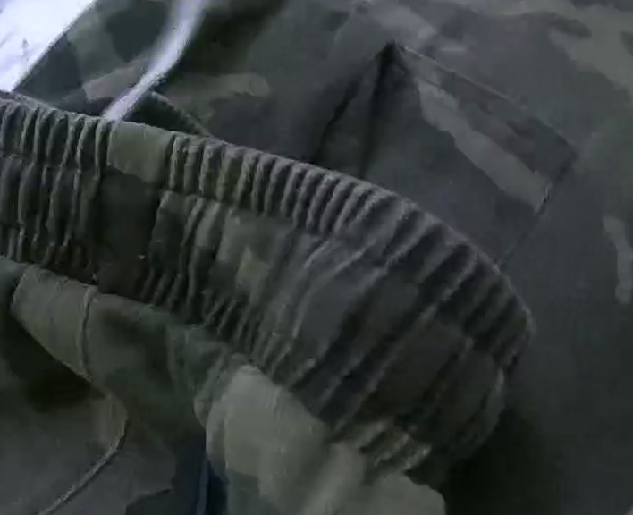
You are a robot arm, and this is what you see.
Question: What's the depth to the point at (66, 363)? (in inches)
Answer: I'd say 4.9 in.

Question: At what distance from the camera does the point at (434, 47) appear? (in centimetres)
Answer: It's 16.9 cm away.

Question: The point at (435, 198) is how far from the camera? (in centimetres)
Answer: Depth: 15.2 cm.

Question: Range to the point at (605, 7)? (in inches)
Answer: I'd say 6.1 in.

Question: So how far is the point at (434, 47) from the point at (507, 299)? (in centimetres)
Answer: Approximately 11.0 cm.

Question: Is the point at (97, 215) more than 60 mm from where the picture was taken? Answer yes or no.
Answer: Yes

